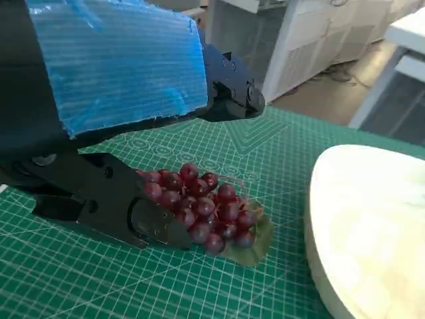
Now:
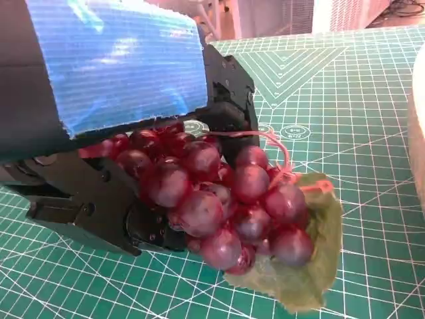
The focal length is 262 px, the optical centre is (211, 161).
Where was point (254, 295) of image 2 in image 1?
[224, 261]
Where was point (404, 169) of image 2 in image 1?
[302, 210]
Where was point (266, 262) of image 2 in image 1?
[235, 245]
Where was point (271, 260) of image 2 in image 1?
[237, 244]
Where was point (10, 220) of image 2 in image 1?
hidden
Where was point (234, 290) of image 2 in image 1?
[216, 257]
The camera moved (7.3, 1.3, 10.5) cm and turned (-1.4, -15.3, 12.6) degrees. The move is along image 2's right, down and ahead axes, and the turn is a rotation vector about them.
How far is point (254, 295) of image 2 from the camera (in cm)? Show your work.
In image 1: (224, 261)
Lens distortion: small
With the camera's turn undone = (224, 261) rotated by (1.4, 15.3, -12.6) degrees = (318, 246)
Shift in x = 318 - 254 = 64 px
Pixels from centre = 318 - 211 = 107 px
Depth = (focal length * move right - pixels from centre * move ahead) / shift = (262 * 7.3 - 107 * 10.5) / 64 = (1912.6 - 1123.5) / 64 = 789.1 / 64 = 12.3 cm
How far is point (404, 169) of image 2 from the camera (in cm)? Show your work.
In image 1: (302, 210)
Lens distortion: small
With the camera's turn undone = (302, 210) rotated by (1.4, 15.3, -12.6) degrees = (399, 178)
Shift in y = 178 - 169 = 9 px, too small to triangulate
Depth by eye ~ 15.0 cm
